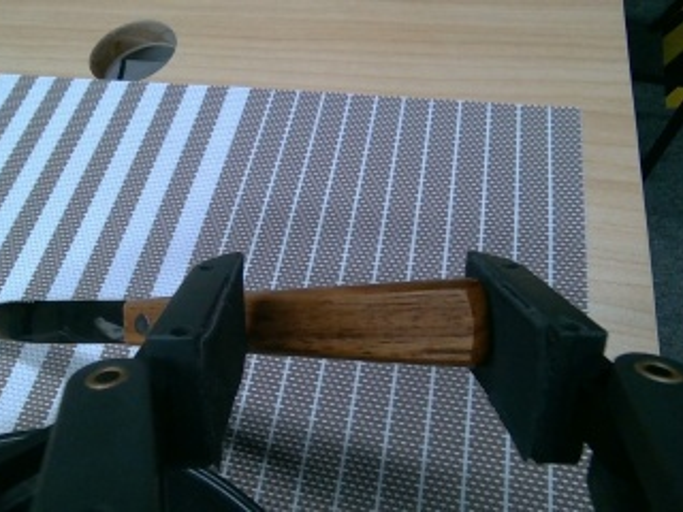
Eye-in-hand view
Quick sanity check: the spot at column 212, row 137 more than 0.5 m out from the camera? Reply YES or NO.
=> NO
depth from camera for the striped placemat at column 378, row 169
No need to be exact. Use a full sentence.
=> From the lens, the striped placemat at column 378, row 169 is about 0.20 m away.
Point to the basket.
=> I don't see any basket in this image.
distance camera the spot at column 133, row 231
No need to be exact. Use a full sentence.
=> Looking through the camera, the spot at column 133, row 231 is about 0.20 m away.
